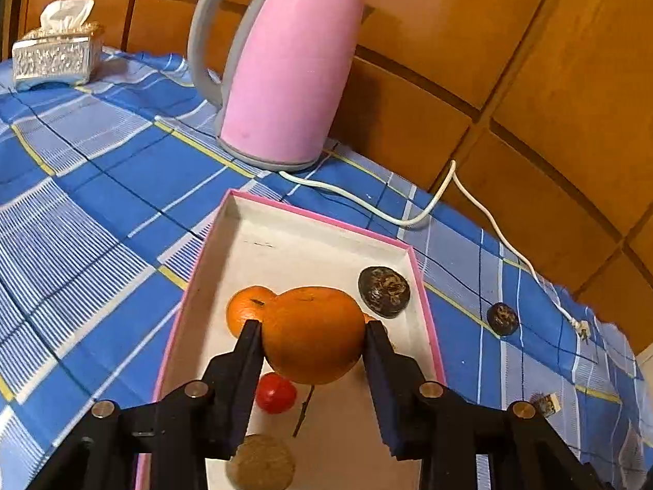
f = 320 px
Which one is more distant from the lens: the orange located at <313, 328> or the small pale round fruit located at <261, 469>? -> the small pale round fruit
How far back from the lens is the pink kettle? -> 27.8 cm
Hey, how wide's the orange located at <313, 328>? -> 3.6 cm
